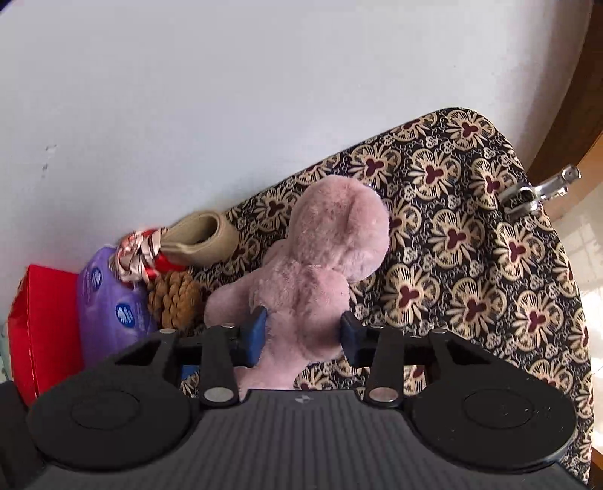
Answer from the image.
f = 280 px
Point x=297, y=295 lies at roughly 13 cm from the camera.
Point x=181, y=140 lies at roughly 16 cm from the camera.
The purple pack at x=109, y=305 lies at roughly 22 cm from the camera.
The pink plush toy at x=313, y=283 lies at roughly 13 cm from the camera.
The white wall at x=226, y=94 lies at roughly 14 cm from the camera.
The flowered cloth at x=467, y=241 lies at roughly 16 cm from the camera.
